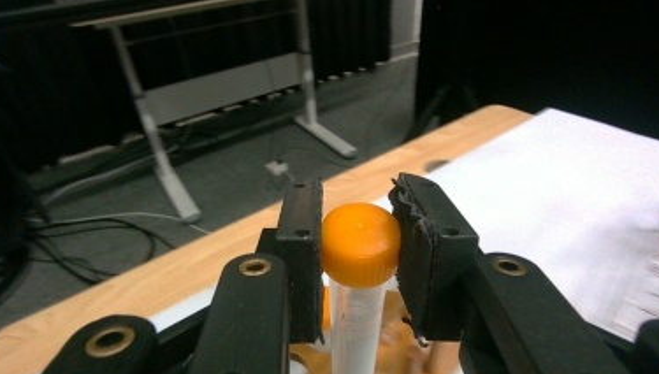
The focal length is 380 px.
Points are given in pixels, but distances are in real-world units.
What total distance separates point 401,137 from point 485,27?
2.135 ft

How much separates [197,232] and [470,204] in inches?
45.14

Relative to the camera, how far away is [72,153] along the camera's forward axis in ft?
6.056

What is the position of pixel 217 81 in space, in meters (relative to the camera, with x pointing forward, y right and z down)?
(1.628, -0.480, -0.449)

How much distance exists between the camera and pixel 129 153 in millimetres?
1887

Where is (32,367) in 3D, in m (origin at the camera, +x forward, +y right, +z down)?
(0.322, -0.259, 0.158)

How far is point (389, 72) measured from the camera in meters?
2.576

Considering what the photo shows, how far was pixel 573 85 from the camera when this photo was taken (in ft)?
3.498

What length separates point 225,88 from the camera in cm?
166.1

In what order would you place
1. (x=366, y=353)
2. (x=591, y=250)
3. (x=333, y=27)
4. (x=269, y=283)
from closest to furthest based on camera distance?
(x=269, y=283) → (x=366, y=353) → (x=591, y=250) → (x=333, y=27)

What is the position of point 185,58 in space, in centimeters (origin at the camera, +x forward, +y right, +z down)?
(178.3, -67.4, -60.0)

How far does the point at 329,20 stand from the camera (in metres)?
2.239

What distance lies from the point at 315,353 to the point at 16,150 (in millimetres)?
2054

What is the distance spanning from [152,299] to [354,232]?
0.358 metres

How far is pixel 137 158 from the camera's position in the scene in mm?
1831

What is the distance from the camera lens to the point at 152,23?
1632 millimetres

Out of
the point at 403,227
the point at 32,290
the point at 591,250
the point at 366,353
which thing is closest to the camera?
the point at 403,227

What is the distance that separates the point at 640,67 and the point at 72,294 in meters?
1.683

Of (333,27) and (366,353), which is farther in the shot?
(333,27)

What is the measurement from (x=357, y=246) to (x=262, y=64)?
1.732 metres

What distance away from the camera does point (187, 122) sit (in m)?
2.076

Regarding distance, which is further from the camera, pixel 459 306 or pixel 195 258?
pixel 195 258

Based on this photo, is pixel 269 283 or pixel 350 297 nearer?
pixel 269 283
